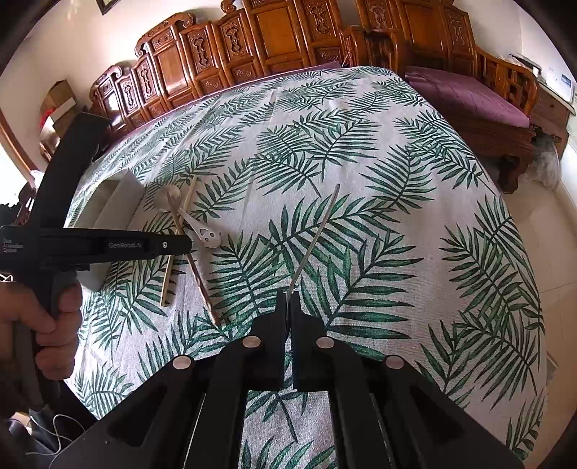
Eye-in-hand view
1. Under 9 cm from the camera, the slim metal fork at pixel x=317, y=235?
no
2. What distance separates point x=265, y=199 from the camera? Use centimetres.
around 23.1 cm
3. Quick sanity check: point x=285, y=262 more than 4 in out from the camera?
yes
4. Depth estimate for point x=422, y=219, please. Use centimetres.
around 17.2 cm
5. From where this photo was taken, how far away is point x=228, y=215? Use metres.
around 0.232 m
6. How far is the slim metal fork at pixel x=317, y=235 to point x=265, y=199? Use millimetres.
around 82 mm
